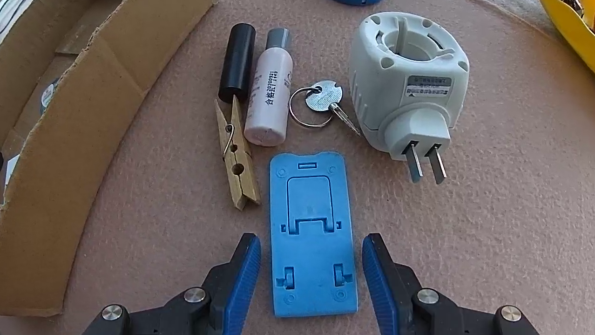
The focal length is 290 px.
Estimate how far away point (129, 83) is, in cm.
13.2
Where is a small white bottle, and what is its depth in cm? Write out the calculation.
Pixel: (266, 121)
Edges: (252, 83), (290, 90)
Span in pixels = sqrt((290 - 252)^2 + (90 - 83)^2) = 39 px
True span: about 1.9 cm
Distance from the camera = focal length * true span / span in pixels = 290 * 1.9 / 39 = 14.1 cm
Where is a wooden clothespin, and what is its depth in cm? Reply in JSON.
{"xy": [235, 153], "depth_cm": 13.2}
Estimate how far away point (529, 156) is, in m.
0.145
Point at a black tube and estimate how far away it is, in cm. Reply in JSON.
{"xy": [238, 60], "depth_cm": 14.8}
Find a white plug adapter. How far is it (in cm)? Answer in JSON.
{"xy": [408, 77], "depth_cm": 10.2}
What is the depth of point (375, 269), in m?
0.095
